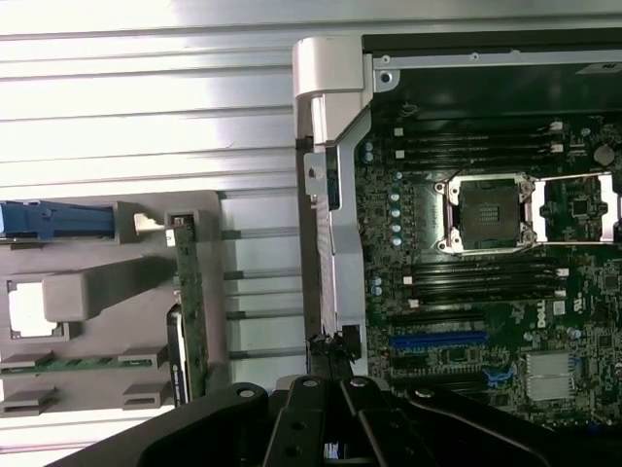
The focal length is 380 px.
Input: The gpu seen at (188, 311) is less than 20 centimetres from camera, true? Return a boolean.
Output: False
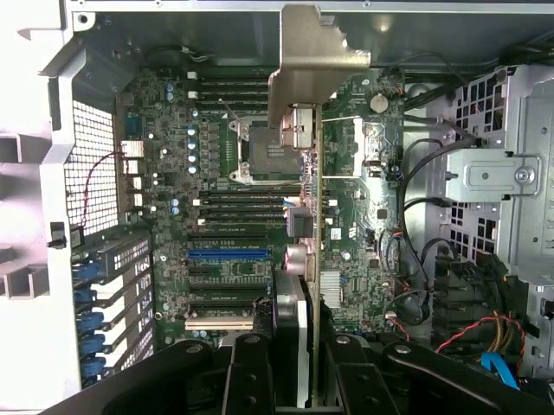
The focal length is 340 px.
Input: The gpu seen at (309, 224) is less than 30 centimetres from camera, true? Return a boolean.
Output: True
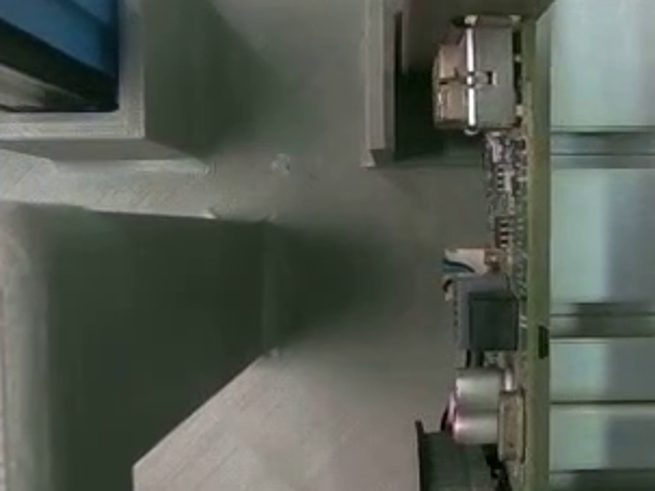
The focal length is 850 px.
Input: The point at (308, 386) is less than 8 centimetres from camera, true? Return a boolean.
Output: False
